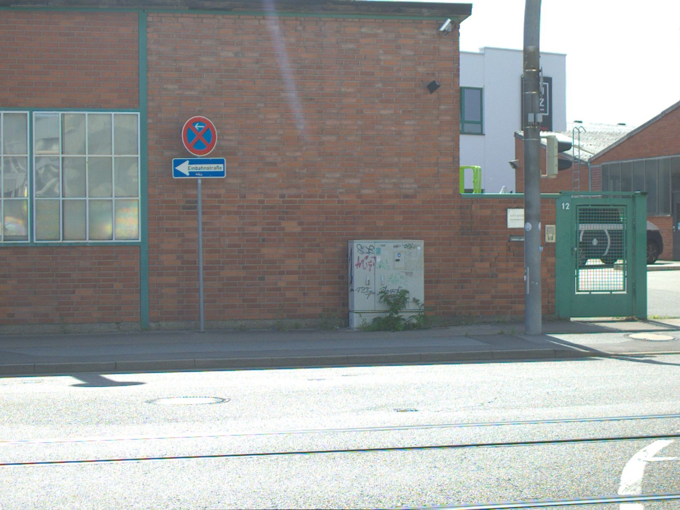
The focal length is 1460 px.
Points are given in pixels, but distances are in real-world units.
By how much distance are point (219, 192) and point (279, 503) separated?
46.7ft

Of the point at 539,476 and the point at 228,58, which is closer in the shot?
the point at 539,476

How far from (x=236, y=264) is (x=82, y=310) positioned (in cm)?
243

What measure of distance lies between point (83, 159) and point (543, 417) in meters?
11.6

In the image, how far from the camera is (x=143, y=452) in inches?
400

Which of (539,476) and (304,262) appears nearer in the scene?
(539,476)

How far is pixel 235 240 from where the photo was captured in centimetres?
2234

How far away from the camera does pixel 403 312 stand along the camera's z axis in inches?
881

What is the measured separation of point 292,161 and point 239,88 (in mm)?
1387

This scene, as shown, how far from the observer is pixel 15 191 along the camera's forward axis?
2167 centimetres

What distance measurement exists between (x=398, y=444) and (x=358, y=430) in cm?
96

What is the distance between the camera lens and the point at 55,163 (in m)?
21.8

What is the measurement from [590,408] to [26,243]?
11289 millimetres

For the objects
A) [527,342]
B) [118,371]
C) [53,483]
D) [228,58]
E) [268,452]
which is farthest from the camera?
[228,58]

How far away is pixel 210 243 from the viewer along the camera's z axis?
2219 centimetres

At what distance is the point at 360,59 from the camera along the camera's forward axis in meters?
22.7

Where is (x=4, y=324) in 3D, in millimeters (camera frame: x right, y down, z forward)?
(-5014, 1036, 21700)

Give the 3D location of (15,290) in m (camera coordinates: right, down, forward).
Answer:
(-4.86, 0.54, 21.69)

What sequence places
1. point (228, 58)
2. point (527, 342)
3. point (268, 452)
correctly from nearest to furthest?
point (268, 452)
point (527, 342)
point (228, 58)

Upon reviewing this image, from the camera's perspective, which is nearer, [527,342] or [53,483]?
[53,483]

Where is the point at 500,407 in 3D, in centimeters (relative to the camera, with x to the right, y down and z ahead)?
(146, 137, 1328)

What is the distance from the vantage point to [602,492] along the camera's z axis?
8.42 metres

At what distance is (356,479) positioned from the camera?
892cm
